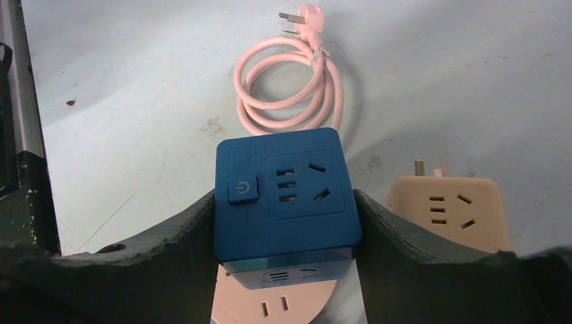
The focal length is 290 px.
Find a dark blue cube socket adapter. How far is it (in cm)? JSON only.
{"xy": [289, 227], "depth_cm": 11.4}
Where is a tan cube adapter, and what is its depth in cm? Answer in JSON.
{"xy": [451, 205], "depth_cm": 15.7}
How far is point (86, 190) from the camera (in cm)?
26.8
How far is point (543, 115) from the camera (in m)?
0.226
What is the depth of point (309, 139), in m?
0.134
